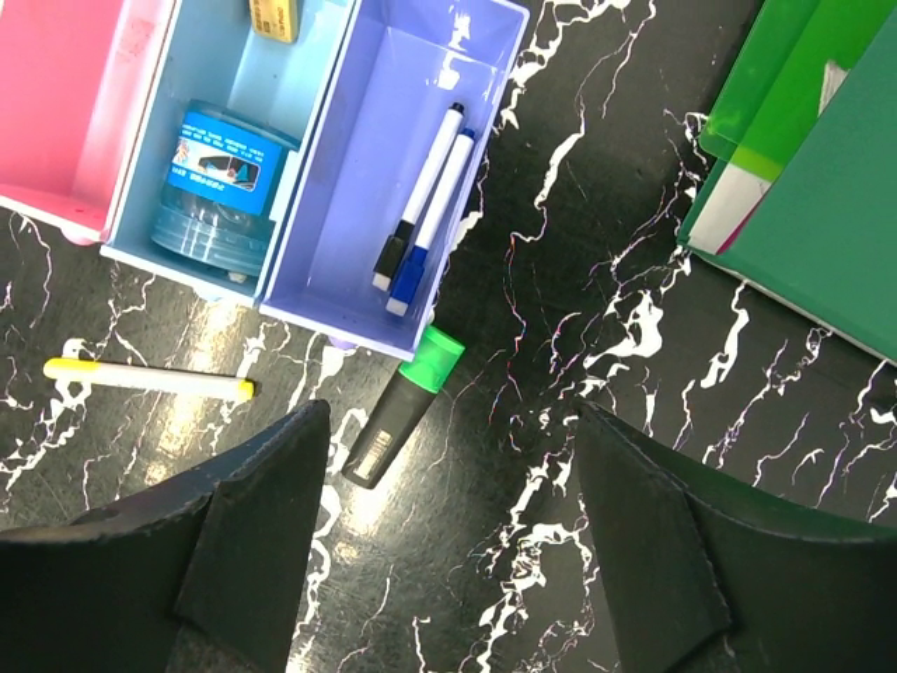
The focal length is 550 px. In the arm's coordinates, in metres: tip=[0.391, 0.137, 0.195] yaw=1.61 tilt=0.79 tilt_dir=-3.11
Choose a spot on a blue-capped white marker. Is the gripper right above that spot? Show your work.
Blue-capped white marker: at (409, 276)
Spot straight below the gripper: (449, 354)
Gap right in the image ≈ -0.021 m
Gap up in the image ≈ 0.044 m
Image right, in the arm's axes = (cos(yaw), sin(yaw)) = (cos(1.61), sin(1.61)) = (-0.039, 0.999)
Image up, in the arm's axes = (-sin(yaw), cos(yaw)) = (-0.999, -0.039)
Move = gap right × image right + gap up × image up = -0.021 × (-0.039, 0.999) + 0.044 × (-0.999, -0.039) = (-0.043, -0.023) m
Goal = tip + move = (0.391, 0.137) + (-0.043, -0.023) = (0.348, 0.114) m
Distance to move = √((-0.043)² + (-0.023)²) = 0.049 m
Lined up (within 0.02 m)? 0.049 ≥ 0.02, so no
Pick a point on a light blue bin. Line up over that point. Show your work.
Light blue bin: at (272, 83)
Spot straight below the gripper: (449, 354)
Gap right in the image ≈ -0.099 m
Gap up in the image ≈ 0.155 m
Image right, in the arm's axes = (cos(yaw), sin(yaw)) = (cos(1.61), sin(1.61)) = (-0.039, 0.999)
Image up, in the arm's axes = (-sin(yaw), cos(yaw)) = (-0.999, -0.039)
Move = gap right × image right + gap up × image up = -0.099 × (-0.039, 0.999) + 0.155 × (-0.999, -0.039) = (-0.151, -0.105) m
Goal = tip + move = (0.391, 0.137) + (-0.151, -0.105) = (0.240, 0.032) m
Distance to move = √((-0.151)² + (-0.105)²) = 0.184 m
Lined up already (within 0.02 m)? 0.184 ≥ 0.02, so no
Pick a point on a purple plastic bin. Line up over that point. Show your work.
Purple plastic bin: at (415, 56)
Spot straight below the gripper: (449, 354)
Gap right in the image ≈ -0.017 m
Gap up in the image ≈ 0.168 m
Image right, in the arm's axes = (cos(yaw), sin(yaw)) = (cos(1.61), sin(1.61)) = (-0.039, 0.999)
Image up, in the arm's axes = (-sin(yaw), cos(yaw)) = (-0.999, -0.039)
Move = gap right × image right + gap up × image up = -0.017 × (-0.039, 0.999) + 0.168 × (-0.999, -0.039) = (-0.167, -0.024) m
Goal = tip + move = (0.391, 0.137) + (-0.167, -0.024) = (0.224, 0.113) m
Distance to move = √((-0.167)² + (-0.024)²) = 0.169 m
Lined up already (within 0.02 m)? 0.169 ≥ 0.02, so no
